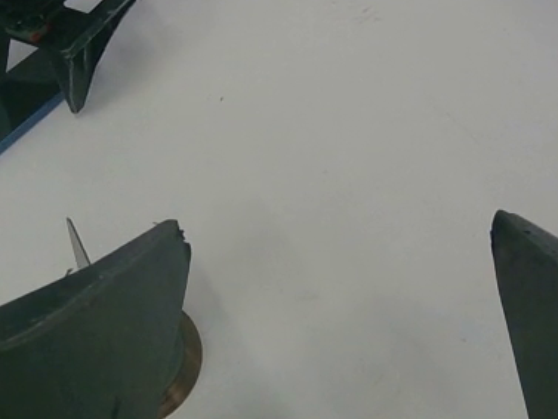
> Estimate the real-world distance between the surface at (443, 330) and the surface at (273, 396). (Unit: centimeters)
13.4
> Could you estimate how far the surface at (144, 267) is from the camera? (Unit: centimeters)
12.3
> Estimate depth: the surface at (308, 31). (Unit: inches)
24.5
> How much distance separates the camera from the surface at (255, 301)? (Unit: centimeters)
45.5
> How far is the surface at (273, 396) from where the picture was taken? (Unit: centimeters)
41.6
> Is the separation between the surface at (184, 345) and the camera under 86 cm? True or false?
true
